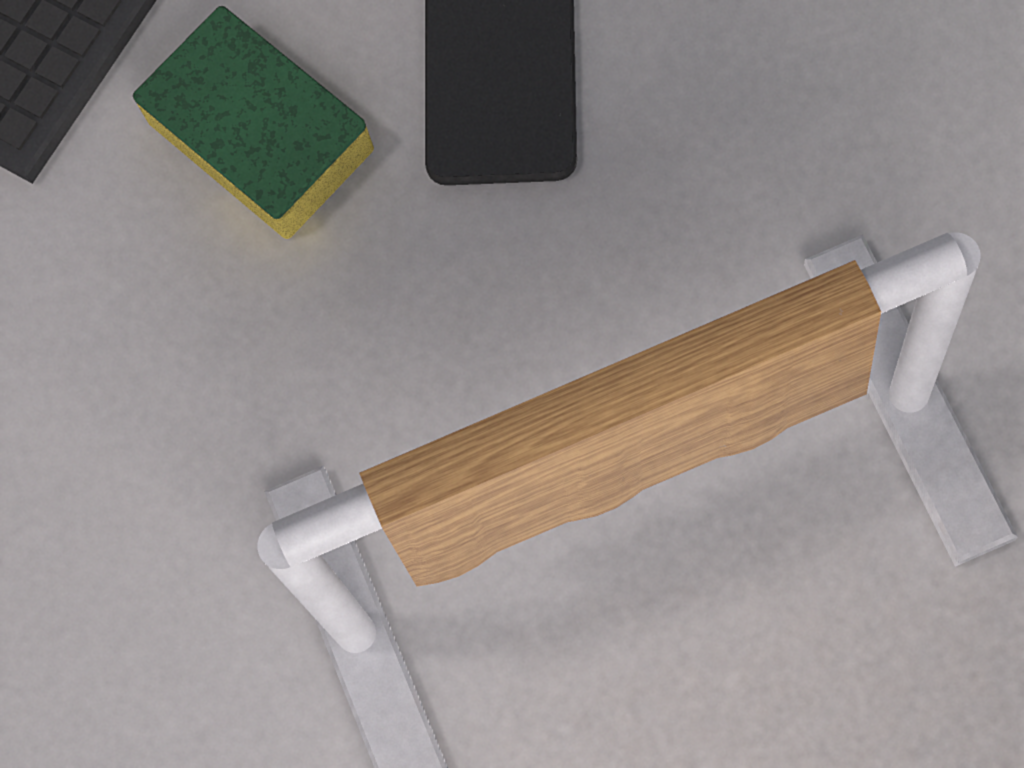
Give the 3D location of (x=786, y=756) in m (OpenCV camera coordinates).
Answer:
(0.122, 0.166, 0.953)

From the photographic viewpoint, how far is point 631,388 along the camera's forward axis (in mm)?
793

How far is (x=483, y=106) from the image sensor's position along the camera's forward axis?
3.437 ft

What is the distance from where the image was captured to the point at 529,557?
3.243 ft

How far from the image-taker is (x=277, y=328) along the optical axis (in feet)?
3.384

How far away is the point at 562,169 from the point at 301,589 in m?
0.294

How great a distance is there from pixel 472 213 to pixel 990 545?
292mm

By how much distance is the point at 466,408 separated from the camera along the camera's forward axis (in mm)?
1012

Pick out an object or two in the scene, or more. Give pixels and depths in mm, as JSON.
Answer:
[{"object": "sponge", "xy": [254, 121], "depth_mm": 1027}]

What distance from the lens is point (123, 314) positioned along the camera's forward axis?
1.040 meters

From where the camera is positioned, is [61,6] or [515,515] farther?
[61,6]

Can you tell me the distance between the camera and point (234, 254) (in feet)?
3.426

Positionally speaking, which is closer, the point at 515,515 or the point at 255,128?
the point at 515,515

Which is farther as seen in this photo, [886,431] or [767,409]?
[886,431]

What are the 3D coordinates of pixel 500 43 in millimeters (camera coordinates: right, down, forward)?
(-6, -168, 1057)

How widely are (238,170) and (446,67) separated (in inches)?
4.63

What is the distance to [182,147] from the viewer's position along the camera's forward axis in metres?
1.046

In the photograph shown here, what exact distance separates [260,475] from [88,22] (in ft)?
0.824
